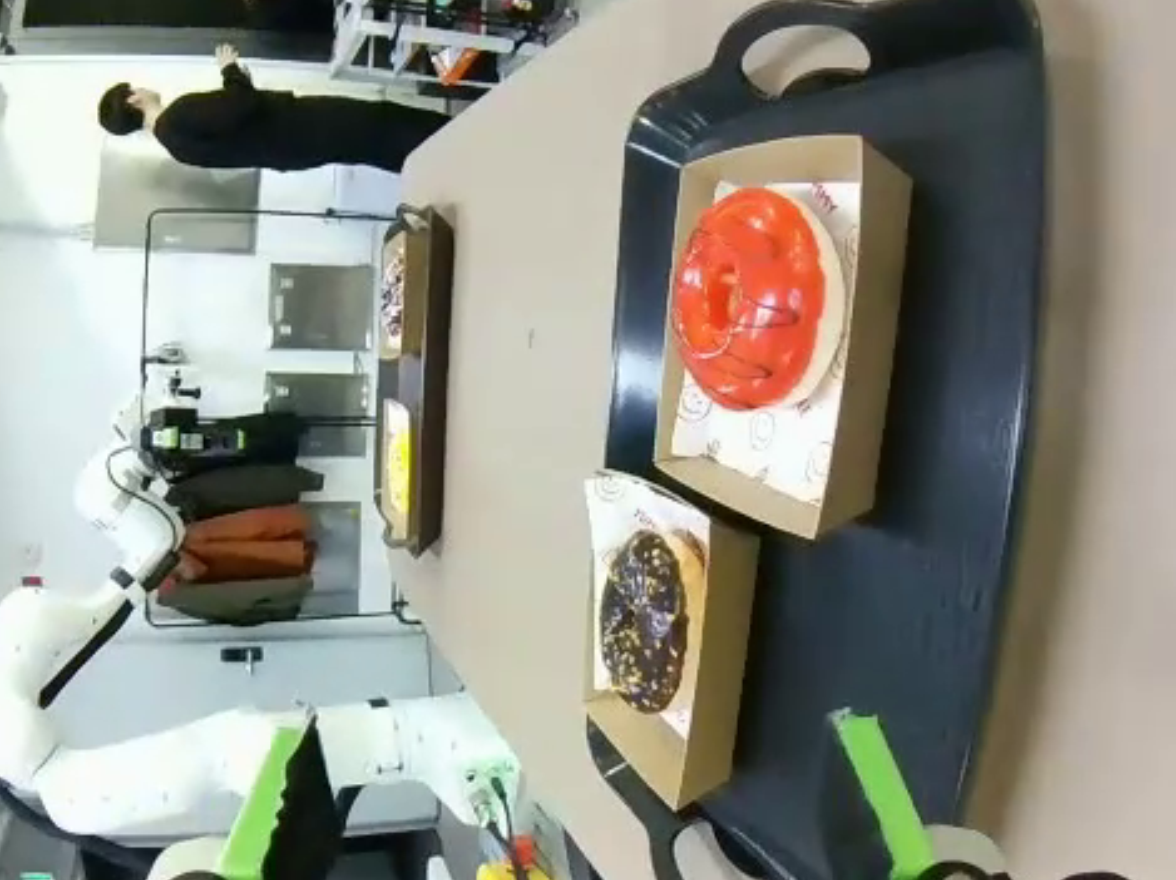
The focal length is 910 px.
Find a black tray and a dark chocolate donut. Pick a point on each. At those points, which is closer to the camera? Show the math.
Black tray: at (979, 495), depth ~ 28.6 cm
Dark chocolate donut: at (650, 618), depth ~ 44.9 cm
Comparison: 28.6 < 44.9
Closer: black tray
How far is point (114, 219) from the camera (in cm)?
397.3
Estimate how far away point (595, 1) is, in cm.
261.4
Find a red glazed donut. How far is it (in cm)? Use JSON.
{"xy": [758, 294], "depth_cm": 34.5}
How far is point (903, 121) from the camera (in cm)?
31.2
